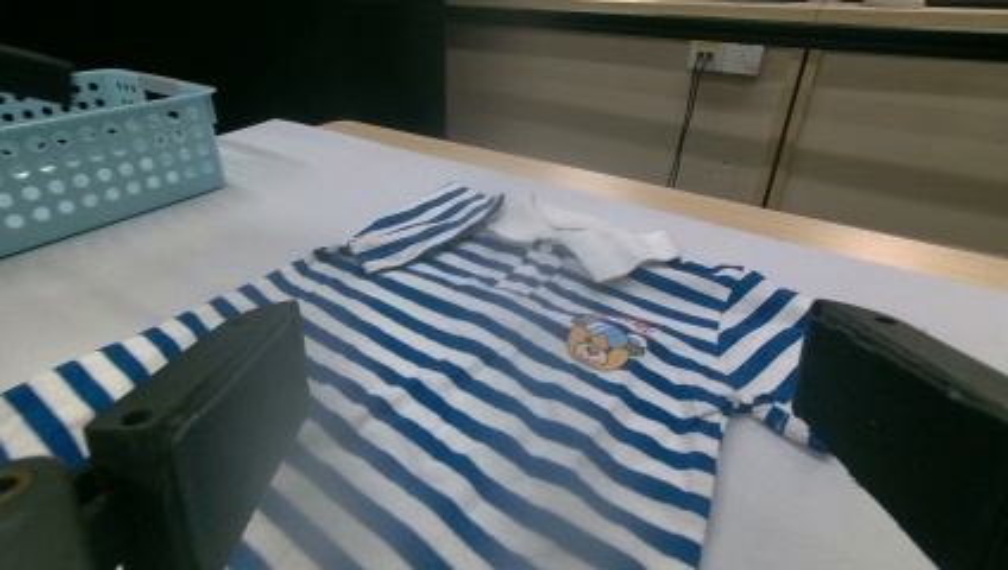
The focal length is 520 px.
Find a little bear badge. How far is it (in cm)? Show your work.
Position in the image: (605, 343)
Edge pixels: (570, 329), (628, 357)
Size in the image = sqrt((628 - 570)**2 + (357 - 329)**2) = 64 px
Physical size ~ 3.3 cm
Distance from the camera = focal length * physical size / size in the image = 520 * 3.3 / 64 = 26.8 cm
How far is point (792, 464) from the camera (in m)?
0.201
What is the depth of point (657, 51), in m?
1.331
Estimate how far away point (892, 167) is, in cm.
118.1
